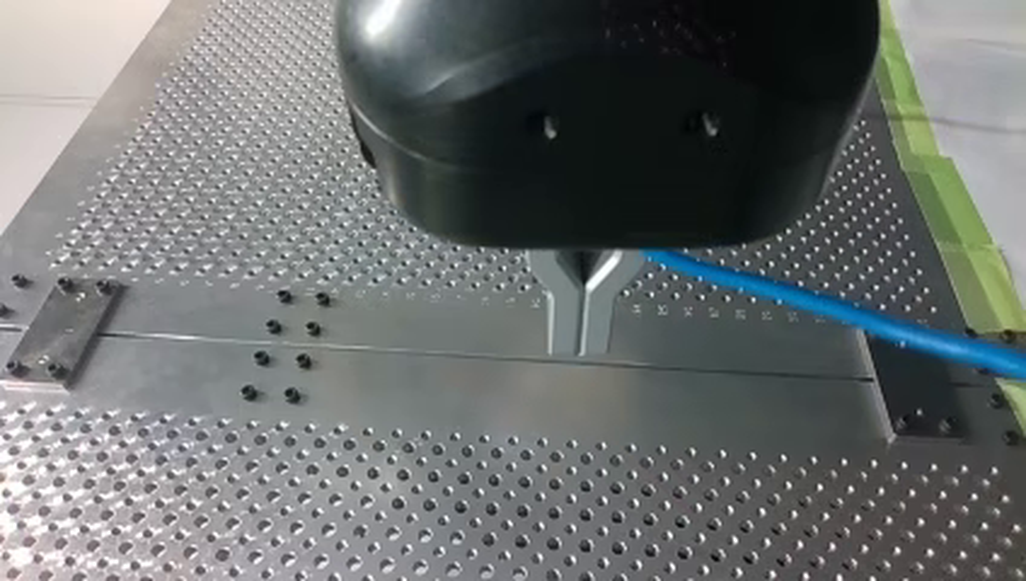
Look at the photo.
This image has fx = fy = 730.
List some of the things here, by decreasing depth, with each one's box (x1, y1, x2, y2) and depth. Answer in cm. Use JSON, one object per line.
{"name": "green tape", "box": [876, 0, 1026, 426], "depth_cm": 59.9}
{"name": "metal bracket plate", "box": [2, 278, 121, 390], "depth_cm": 53.6}

